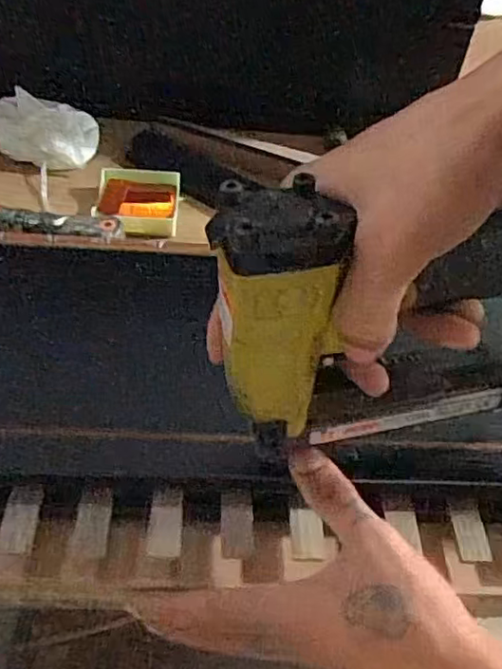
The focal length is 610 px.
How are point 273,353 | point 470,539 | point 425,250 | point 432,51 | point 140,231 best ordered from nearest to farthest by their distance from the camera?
point 425,250 < point 273,353 < point 470,539 < point 140,231 < point 432,51

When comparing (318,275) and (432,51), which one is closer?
(318,275)

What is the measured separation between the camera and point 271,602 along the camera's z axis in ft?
0.931

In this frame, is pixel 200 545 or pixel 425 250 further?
pixel 200 545

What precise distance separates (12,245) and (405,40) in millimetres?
384

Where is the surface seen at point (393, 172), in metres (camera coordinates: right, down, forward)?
(0.050, -0.057, 0.213)

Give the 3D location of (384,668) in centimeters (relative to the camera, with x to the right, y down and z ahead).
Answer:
(5.7, 14.1, 25.8)

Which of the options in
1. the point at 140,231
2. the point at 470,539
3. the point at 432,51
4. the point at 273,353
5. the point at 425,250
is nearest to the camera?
the point at 425,250

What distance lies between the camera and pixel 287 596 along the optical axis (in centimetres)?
28.2

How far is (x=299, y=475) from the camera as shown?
29.9cm

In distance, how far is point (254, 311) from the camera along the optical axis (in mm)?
223

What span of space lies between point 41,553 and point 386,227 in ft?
0.749

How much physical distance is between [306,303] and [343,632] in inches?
5.80

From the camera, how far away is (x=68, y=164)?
21.28 inches

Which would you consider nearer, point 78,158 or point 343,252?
point 343,252

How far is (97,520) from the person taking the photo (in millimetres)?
316

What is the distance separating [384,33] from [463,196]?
39.7cm

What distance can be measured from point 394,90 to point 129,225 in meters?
0.306

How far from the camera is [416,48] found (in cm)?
55.9

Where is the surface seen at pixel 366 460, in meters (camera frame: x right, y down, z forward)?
(0.063, 0.068, 0.330)

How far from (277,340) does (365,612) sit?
0.126m

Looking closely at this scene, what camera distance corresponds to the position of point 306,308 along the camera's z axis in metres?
0.225

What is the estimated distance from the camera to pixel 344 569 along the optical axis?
27.3 cm
